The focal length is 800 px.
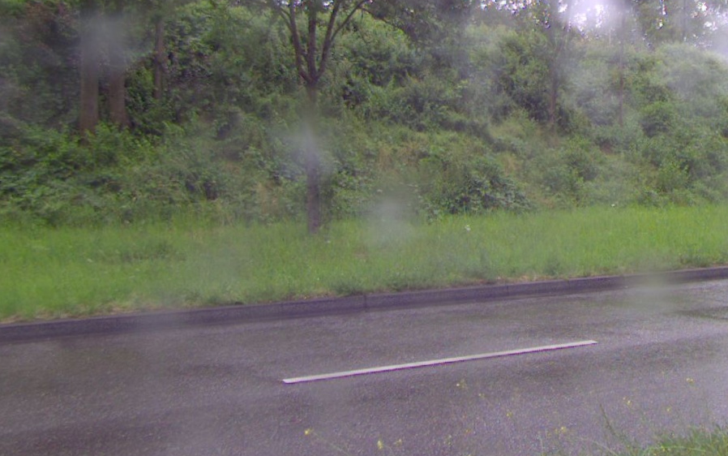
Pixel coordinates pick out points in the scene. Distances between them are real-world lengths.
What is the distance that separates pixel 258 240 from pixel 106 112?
285 inches

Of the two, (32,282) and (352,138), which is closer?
(32,282)

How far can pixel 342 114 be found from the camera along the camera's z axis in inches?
804

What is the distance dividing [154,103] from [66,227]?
19.5 feet

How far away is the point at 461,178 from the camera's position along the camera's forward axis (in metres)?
17.6

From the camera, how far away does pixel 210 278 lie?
1001 cm

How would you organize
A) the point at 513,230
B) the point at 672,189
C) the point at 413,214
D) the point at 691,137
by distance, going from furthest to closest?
the point at 691,137 → the point at 672,189 → the point at 413,214 → the point at 513,230

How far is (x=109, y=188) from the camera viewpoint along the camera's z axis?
15.3 m

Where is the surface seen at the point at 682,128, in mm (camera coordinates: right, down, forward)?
(9542, -2812, 22732)

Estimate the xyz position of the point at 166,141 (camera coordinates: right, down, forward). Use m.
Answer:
(-4.11, -1.80, 17.72)

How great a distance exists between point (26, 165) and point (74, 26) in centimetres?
335

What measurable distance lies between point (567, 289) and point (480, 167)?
7941 millimetres

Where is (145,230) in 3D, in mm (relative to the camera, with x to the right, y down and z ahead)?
(-3447, 16, 13640)

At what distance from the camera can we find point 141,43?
17495 millimetres

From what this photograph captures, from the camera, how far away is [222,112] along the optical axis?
64.0 feet

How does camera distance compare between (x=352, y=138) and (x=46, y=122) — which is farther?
(x=352, y=138)

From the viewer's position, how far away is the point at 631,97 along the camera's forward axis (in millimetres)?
26733

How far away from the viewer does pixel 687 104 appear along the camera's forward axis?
88.3 feet

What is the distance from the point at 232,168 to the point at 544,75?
1009cm

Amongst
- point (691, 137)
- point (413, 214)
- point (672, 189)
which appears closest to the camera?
point (413, 214)

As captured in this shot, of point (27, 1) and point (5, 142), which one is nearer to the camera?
point (5, 142)

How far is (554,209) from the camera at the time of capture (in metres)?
16.5

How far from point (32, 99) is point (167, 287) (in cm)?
1010
